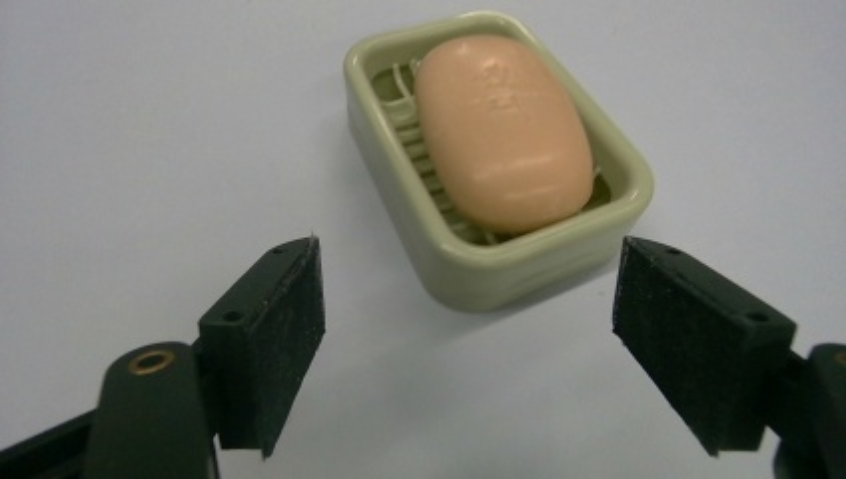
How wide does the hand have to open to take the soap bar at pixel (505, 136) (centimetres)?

Approximately 5.7 centimetres

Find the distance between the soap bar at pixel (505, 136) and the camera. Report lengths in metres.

Approximately 0.146 metres

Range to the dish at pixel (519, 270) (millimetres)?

Approximately 141 millimetres

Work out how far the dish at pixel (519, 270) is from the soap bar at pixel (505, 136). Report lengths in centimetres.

Approximately 4.5 centimetres

